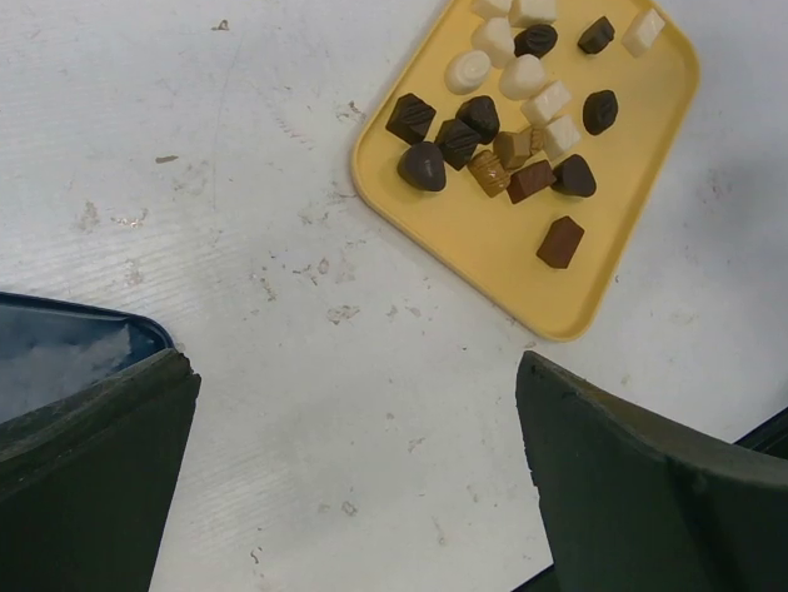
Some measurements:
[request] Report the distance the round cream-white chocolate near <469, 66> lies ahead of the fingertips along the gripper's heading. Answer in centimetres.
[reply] The forward distance from the fingertips along the gripper's axis to the round cream-white chocolate near <469, 66> is 28.4 centimetres.
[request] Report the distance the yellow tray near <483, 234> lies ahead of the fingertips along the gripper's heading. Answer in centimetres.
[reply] The forward distance from the fingertips along the gripper's axis to the yellow tray near <483, 234> is 20.1 centimetres.
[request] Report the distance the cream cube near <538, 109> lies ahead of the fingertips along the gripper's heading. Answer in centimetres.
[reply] The forward distance from the fingertips along the gripper's axis to the cream cube near <538, 109> is 28.1 centimetres.
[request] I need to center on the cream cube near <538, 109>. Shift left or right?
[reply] In this image, the cream cube near <538, 109> sits on the gripper's right.
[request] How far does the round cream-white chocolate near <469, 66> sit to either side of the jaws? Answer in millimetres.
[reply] The off-center distance of the round cream-white chocolate near <469, 66> from the gripper centerline is 73 millimetres right.
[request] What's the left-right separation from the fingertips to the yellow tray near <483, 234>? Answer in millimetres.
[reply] For the fingers to line up with the yellow tray near <483, 234>, the hand should shift 85 millimetres right.
